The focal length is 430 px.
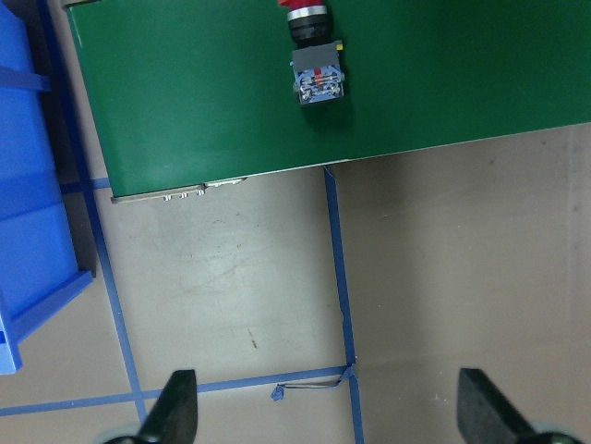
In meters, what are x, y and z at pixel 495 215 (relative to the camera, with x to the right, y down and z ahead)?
(0.201, -0.009, 0.436)

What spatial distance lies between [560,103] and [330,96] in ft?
0.610

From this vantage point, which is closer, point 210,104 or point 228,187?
point 210,104

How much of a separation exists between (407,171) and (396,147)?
3.28 inches

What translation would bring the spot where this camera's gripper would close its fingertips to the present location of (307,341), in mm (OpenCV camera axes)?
(-3, 70, 305)

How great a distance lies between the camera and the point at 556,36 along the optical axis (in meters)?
0.332

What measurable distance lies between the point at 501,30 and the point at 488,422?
31.2cm

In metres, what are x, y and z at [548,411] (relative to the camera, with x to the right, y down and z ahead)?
(0.287, 0.214, 0.487)

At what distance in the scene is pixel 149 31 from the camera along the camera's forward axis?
1.080 ft

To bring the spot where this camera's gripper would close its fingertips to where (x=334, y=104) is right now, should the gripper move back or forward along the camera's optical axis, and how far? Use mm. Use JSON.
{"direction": "forward", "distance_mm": 181}

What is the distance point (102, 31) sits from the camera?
1.077 feet

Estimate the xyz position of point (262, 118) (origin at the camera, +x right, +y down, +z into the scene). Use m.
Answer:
(-0.028, -0.084, 0.344)

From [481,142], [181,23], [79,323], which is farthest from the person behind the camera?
[79,323]

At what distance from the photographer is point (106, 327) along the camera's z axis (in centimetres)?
45.8

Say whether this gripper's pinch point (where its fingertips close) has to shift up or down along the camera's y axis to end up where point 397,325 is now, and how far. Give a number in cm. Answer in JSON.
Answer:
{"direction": "down", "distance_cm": 5.2}

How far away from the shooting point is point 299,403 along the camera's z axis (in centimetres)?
48.1

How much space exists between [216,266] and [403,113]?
0.781 feet

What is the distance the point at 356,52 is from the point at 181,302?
300 millimetres

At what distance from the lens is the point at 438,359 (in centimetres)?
47.2

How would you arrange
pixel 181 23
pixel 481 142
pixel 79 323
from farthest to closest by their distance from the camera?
pixel 79 323 → pixel 481 142 → pixel 181 23

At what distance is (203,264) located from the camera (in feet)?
1.457

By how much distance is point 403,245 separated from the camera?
0.442 meters

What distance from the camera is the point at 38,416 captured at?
1.577ft

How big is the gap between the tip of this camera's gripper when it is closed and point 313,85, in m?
0.230

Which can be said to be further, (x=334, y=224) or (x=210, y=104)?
(x=334, y=224)

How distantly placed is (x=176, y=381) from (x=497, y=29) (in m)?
0.340
